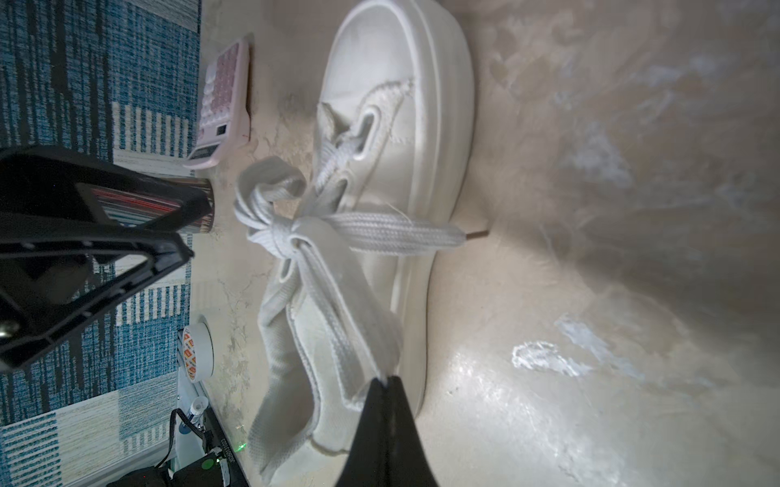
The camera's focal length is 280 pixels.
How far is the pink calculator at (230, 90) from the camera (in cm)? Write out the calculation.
Physical size ≈ 14.2 cm
Edges: (212, 166), (244, 37)
Apparent size = √((244 − 212)² + (166 − 37)²) = 133 px
Distance from the camera = focal length × physical size ÷ apparent size = 280 × 14.2 ÷ 133 = 29.9 cm
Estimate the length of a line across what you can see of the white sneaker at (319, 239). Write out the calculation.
Physical size ≈ 10.1 cm
Edges: (248, 234), (444, 248)
Apparent size = √((444 − 248)² + (248 − 234)²) = 196 px
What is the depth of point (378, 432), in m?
0.070
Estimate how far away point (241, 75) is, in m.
0.313
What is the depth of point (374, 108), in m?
0.126
